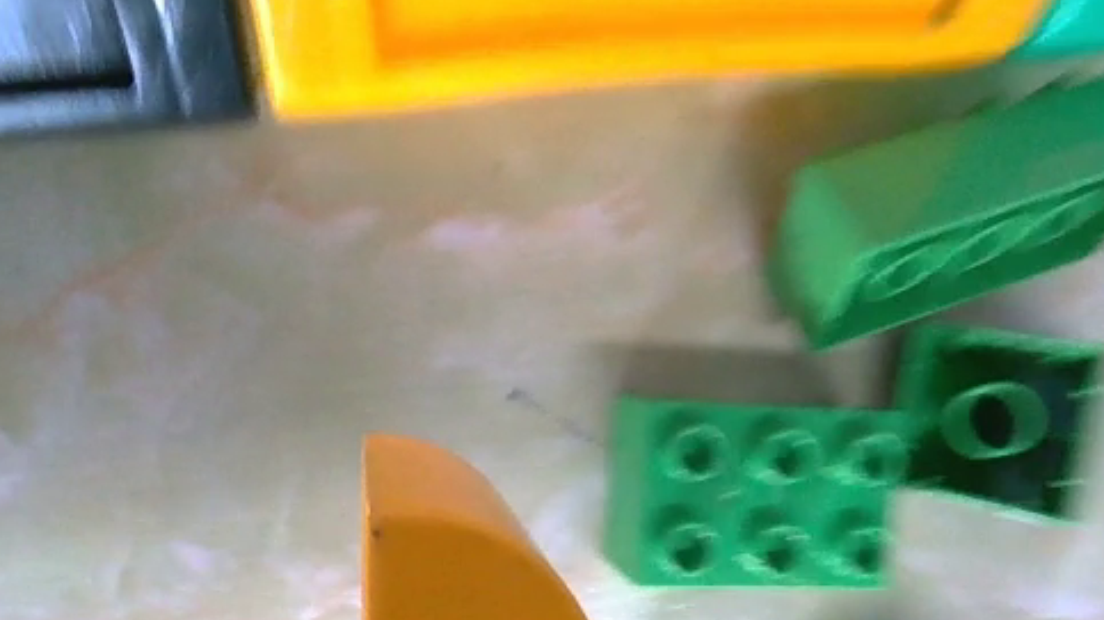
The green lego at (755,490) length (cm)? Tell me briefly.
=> About 4.8 centimetres.
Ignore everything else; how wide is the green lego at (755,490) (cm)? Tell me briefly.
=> That'd be about 3.1 centimetres.
